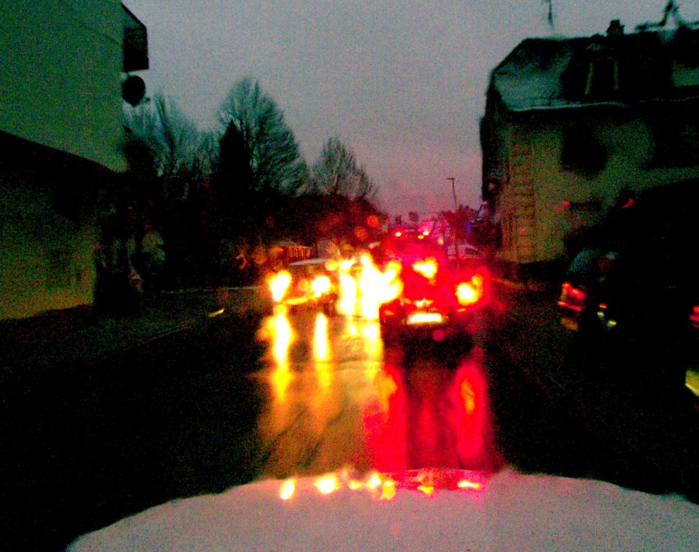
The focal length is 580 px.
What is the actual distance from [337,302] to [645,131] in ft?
41.7

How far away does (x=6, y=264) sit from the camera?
11.7 meters

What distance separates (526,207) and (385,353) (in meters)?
13.4

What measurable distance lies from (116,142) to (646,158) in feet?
57.0

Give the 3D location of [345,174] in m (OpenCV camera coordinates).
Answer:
(0.03, -9.39, 53.92)

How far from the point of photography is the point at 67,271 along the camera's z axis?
13524mm

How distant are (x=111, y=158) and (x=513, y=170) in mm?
14107

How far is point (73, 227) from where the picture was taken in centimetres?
1383

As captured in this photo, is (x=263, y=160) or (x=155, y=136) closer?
(x=155, y=136)

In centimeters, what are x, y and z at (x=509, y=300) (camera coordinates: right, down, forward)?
(487, 71, 1674)

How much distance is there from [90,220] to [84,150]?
7.43 ft

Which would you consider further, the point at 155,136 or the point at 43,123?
the point at 155,136

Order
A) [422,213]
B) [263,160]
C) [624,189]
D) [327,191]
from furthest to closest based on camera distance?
1. [422,213]
2. [327,191]
3. [263,160]
4. [624,189]

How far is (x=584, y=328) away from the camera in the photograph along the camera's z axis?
24.7ft

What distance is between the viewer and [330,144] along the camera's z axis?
2091 inches

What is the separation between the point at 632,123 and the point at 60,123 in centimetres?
1821

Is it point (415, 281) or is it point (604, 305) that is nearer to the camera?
point (604, 305)

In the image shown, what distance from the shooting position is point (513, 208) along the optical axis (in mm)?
22027

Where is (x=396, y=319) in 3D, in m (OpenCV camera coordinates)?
(0.87, 0.72, 9.77)

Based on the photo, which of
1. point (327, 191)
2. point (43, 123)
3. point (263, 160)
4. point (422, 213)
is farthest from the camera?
point (422, 213)

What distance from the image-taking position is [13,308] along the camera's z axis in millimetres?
11812

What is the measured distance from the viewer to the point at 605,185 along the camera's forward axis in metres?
20.3

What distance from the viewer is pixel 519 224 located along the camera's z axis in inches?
824
